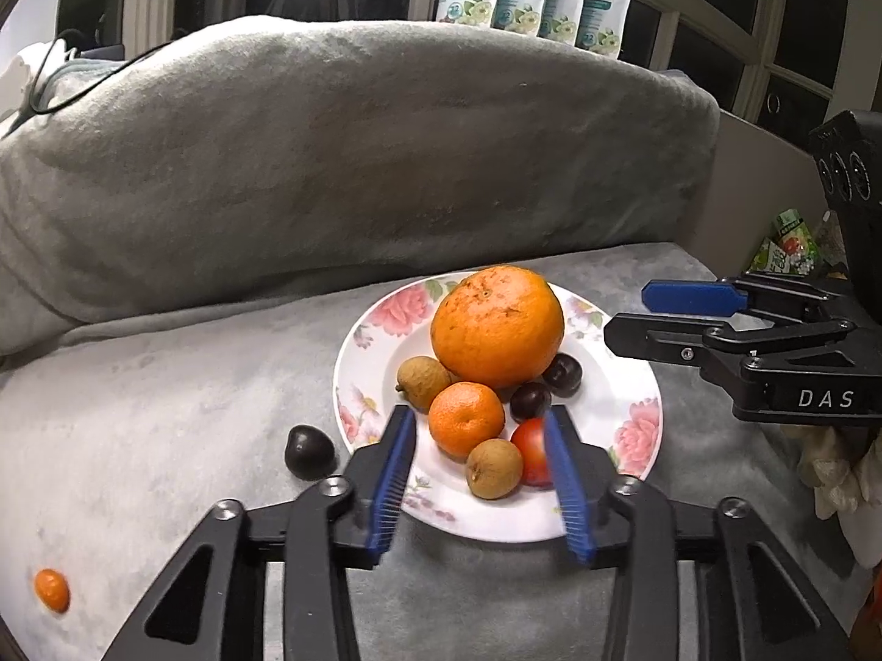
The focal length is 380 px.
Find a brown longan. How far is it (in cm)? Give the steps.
Position in the image: (494, 468)
Edge pixels: (465, 469), (523, 469)
Apparent span = 523 - 465 = 58 px
Physical span ≈ 2.5 cm
Depth = focal length × physical span / apparent span = 380 × 2.5 / 58 = 16.4 cm
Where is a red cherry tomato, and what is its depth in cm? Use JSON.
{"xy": [531, 453], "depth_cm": 16.4}
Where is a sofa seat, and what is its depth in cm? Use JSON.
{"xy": [183, 401], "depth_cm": 17.5}
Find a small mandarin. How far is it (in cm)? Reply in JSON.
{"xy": [467, 418], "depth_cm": 16.8}
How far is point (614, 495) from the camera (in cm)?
7.2
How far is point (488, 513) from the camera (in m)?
0.145
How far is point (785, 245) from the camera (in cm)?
52.7
